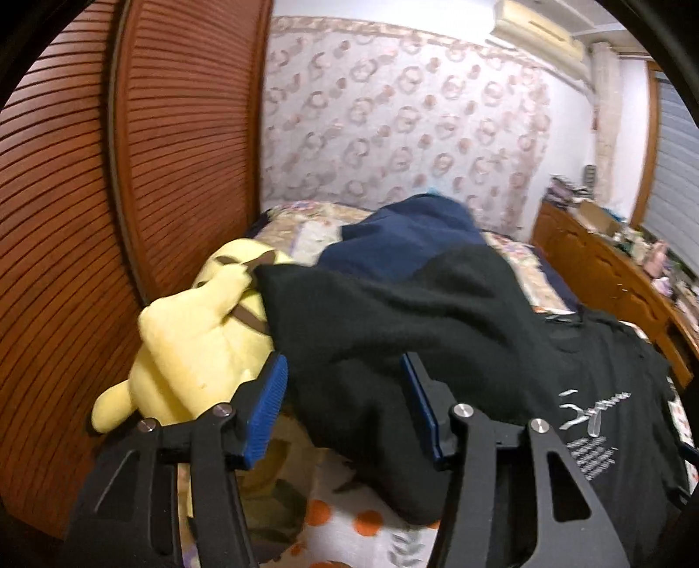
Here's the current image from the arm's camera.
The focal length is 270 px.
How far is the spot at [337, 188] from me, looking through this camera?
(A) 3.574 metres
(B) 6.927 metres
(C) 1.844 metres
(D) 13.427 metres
(C)
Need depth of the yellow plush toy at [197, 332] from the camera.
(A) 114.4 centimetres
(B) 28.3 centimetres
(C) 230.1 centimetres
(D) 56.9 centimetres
(B)
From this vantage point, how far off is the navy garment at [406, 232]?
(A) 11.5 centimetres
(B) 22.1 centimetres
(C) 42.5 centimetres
(B)
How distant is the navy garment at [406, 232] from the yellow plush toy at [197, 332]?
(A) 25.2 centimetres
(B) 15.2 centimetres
(A)
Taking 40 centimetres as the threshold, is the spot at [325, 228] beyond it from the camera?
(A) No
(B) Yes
(B)
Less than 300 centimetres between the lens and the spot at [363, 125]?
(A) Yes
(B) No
(A)
